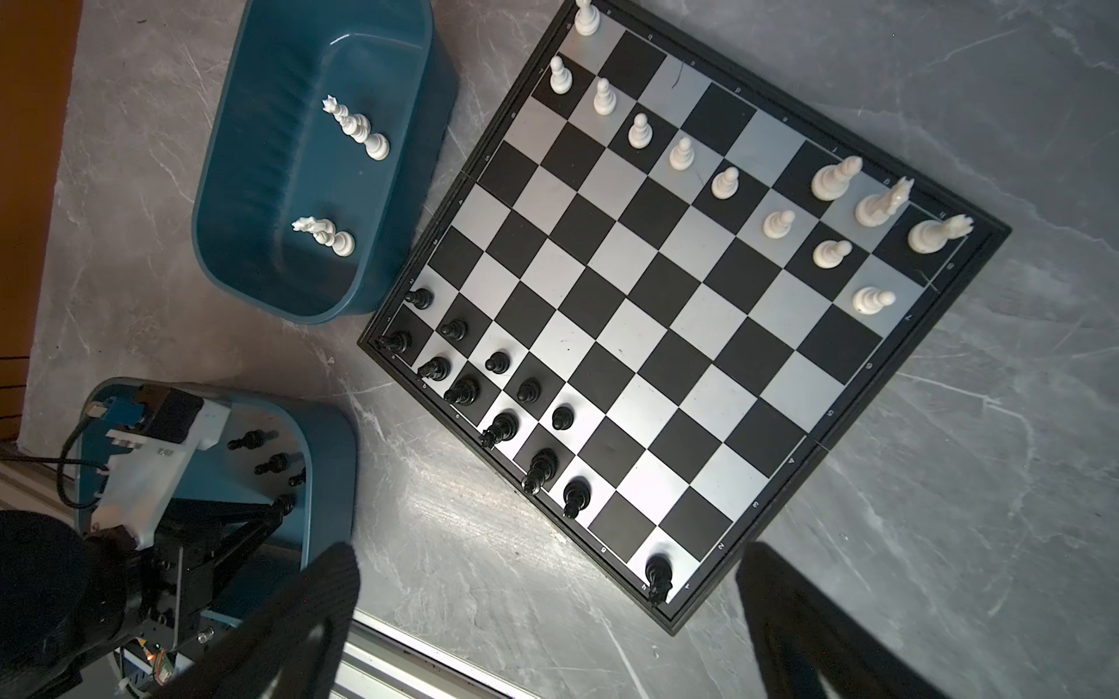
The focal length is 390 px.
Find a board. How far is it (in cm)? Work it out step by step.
Pixel: (636, 303)
Endpoints: (483, 135), (841, 432)
Size in the image = √((841 - 483)² + (432 - 135)²) = 465 px
Physical size ≈ 31.5 cm
Distance = focal length × physical size / size in the image = 390 × 31.5 / 465 = 26.4 cm
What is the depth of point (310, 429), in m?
0.30
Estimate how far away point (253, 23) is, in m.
0.30
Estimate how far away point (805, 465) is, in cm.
25.2
